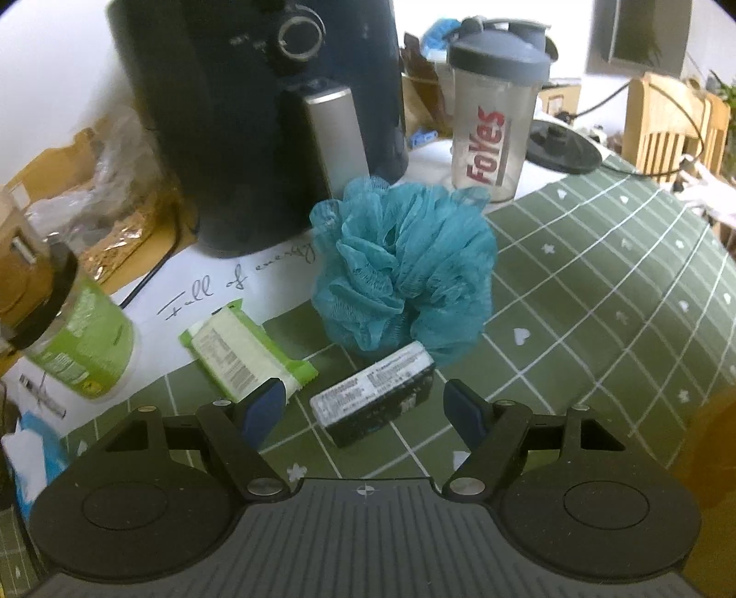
spatial distance the small dark box seen at column 374, row 399 to the fluffy blue sponge seen at column 404, row 272: 7.1 cm
closer one (the fluffy blue sponge seen at column 404, row 272, the shaker bottle seen at column 494, row 124): The fluffy blue sponge
the small dark box seen at column 374, row 399 estimated length: 7.2 cm
the green packet seen at column 241, row 352/the small dark box seen at column 374, row 399 closer to camera: The small dark box
camera proximity the big dark cooker seen at column 258, row 115 vs the green mat seen at column 597, row 298: The big dark cooker
